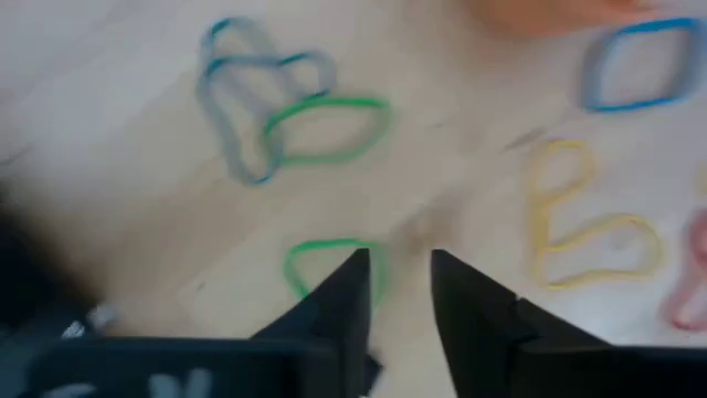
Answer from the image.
distance camera to pixel (x=531, y=179) - 8.3in
camera depth of pixel (x=39, y=97) - 7.8in
pixel (x=326, y=81) z-depth - 7.9in
pixel (x=244, y=19) depth estimate - 7.6in
